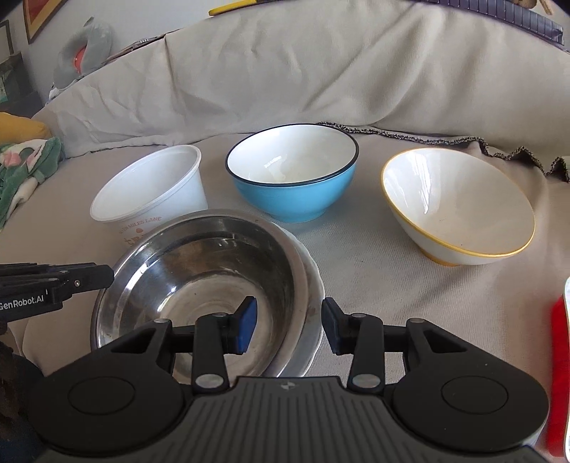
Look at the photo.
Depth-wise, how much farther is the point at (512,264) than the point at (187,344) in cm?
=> Close to 11.7 cm.
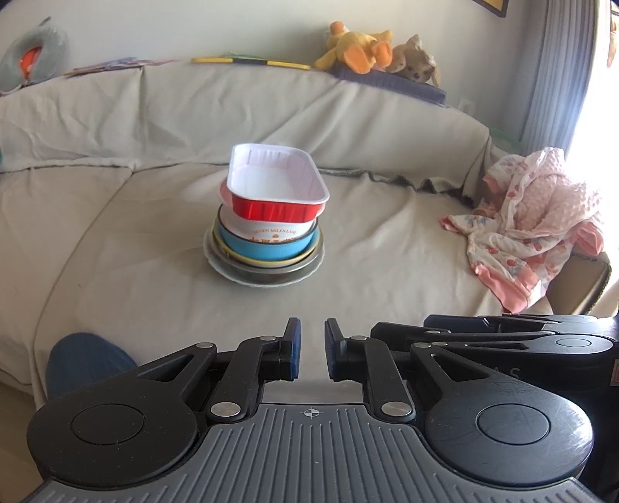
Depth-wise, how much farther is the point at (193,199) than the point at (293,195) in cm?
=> Close to 17.5 cm.
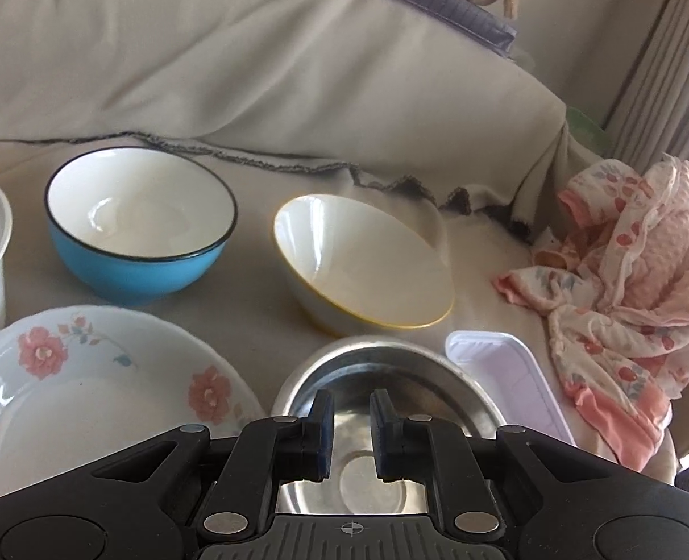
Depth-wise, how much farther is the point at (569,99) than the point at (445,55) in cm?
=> Close to 42.5 cm.
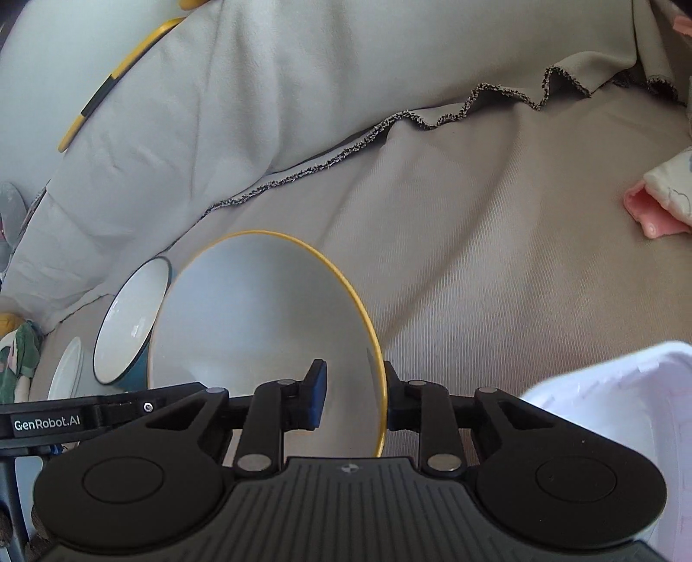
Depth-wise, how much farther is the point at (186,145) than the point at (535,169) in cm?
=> Close to 17.9 cm.
